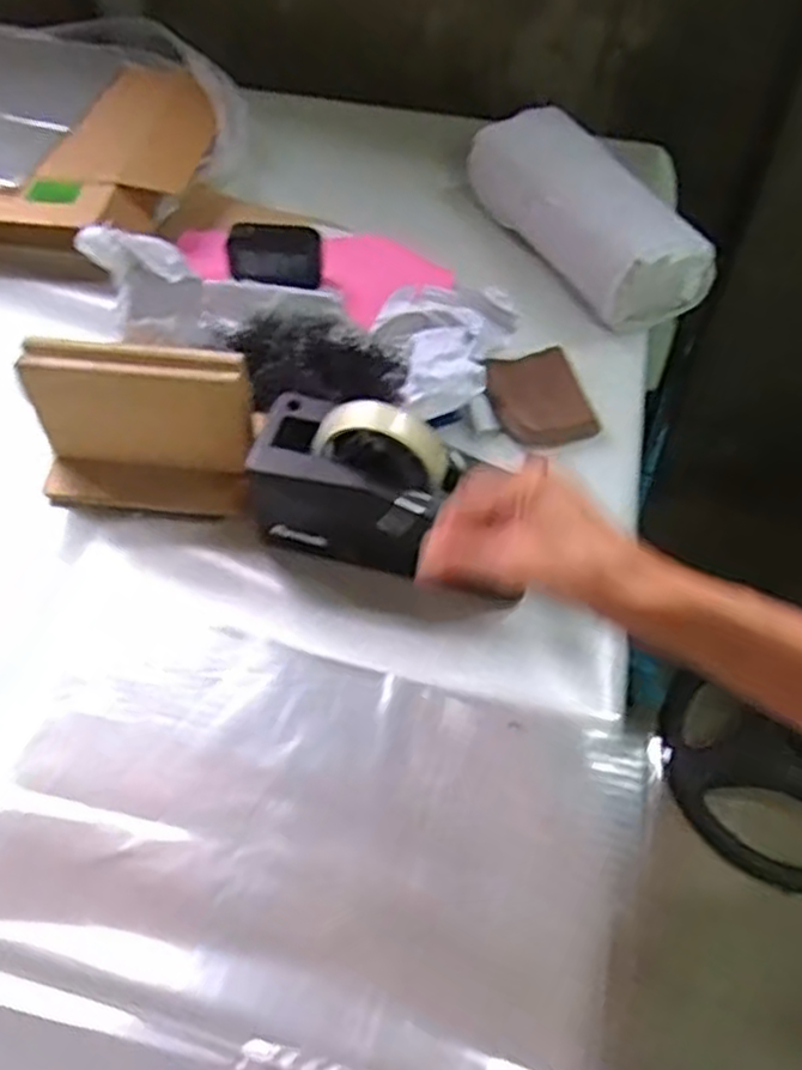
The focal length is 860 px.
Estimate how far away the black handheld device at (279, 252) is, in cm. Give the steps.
Endpoints: (225, 251), (322, 259)
Actual size ≈ 9.0 cm
Size in pixels = √((322 − 225)² + (259 − 251)²) = 97 px
Distance from the camera = focal length × actual size ÷ size in pixels = 860 × 9.0 ÷ 97 = 79.8 cm
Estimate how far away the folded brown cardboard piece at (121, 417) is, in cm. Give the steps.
Endpoints: (23, 392), (250, 392)
Actual size ≈ 16.8 cm
Size in pixels = 250 − 23 = 227 px
Distance from the camera = focal length × actual size ÷ size in pixels = 860 × 16.8 ÷ 227 = 63.6 cm
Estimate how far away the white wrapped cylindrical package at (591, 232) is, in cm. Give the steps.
Endpoints: (490, 123), (686, 312)
Actual size ≈ 26.5 cm
Size in pixels = √((686 − 490)² + (312 − 123)²) = 272 px
Distance from the camera = focal length × actual size ÷ size in pixels = 860 × 26.5 ÷ 272 = 83.8 cm
